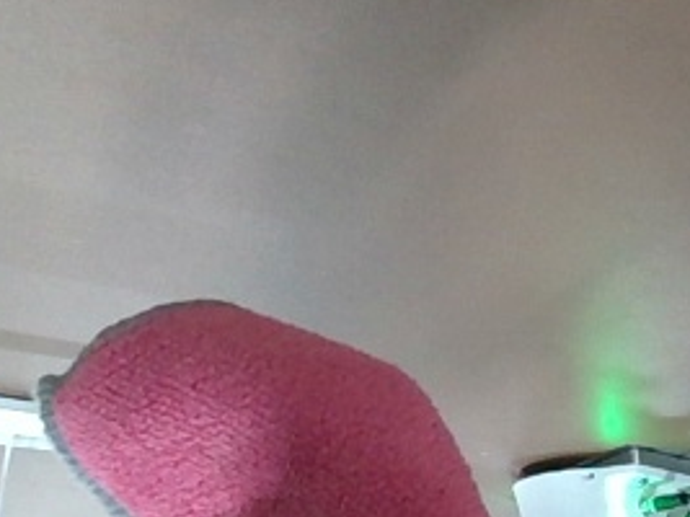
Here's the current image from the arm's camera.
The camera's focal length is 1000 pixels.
Need depth of the surface at (332, 96) from the camera. [centimeters] Leave out the unit. 41.9
Work out how far the surface at (463, 399) is from the camera's viewpoint. [centimeters] Leave out the unit. 77.4
Could you work out the distance between the surface at (228, 71) and the surface at (254, 195)? [centimeters] Leave out the unit. 9.8
What is the distance between the surface at (86, 102) and the surface at (332, 96), measured point to point? [centimeters] Leave out the unit. 10.0
Is the distance from the camera to the surface at (587, 373) greater than the distance to the surface at (228, 71)? yes
Depth check: is the surface at (236, 84) in front of the surface at (254, 195) from the camera's point of view? yes
Could you tell me how far apart the surface at (587, 373) and the surface at (463, 399) really are? [centimeters] Leave out the unit. 11.0
